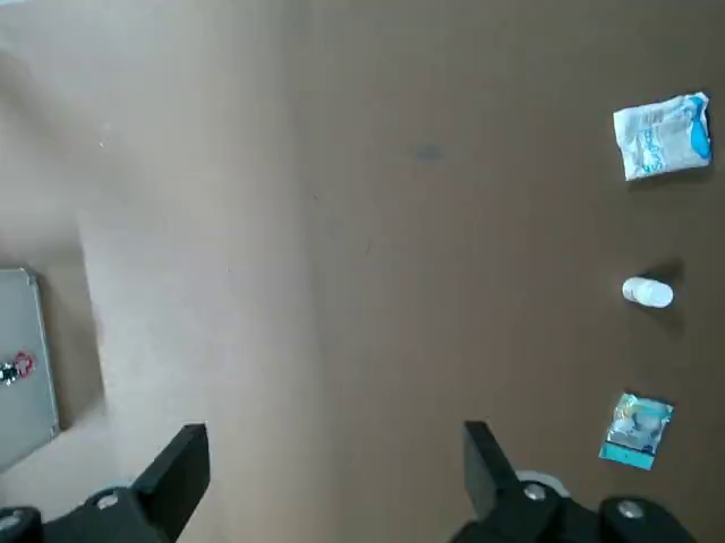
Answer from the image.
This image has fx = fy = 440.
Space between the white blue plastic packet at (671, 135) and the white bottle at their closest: 126 mm
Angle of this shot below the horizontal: 83°
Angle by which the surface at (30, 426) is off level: 88°
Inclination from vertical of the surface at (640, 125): 82°
